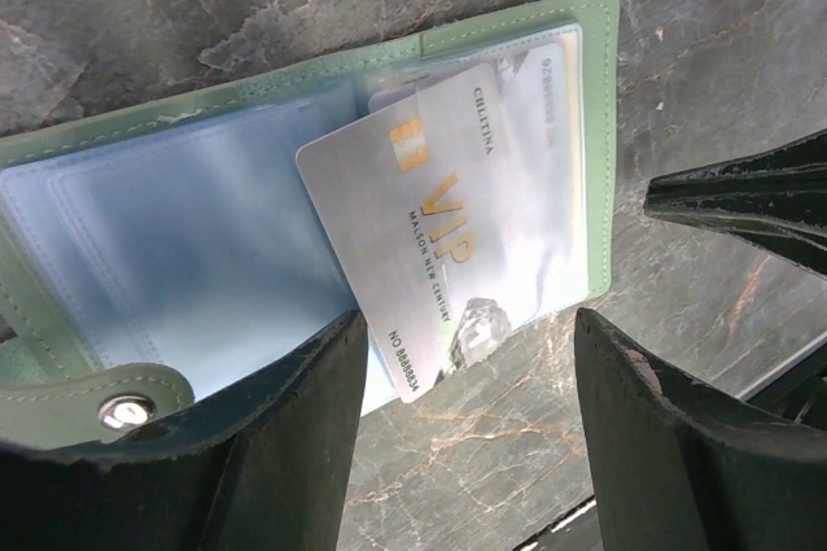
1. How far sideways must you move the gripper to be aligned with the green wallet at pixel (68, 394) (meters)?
Left: 0.080 m.
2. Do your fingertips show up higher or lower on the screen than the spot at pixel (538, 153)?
Lower.
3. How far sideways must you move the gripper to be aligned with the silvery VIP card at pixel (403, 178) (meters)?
Left: 0.016 m.
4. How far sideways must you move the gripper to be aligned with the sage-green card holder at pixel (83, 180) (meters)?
Left: 0.078 m.
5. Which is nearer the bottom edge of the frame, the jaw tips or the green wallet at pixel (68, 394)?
The green wallet at pixel (68, 394).
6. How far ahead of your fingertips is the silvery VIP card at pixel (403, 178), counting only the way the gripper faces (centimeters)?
~2.2 cm.
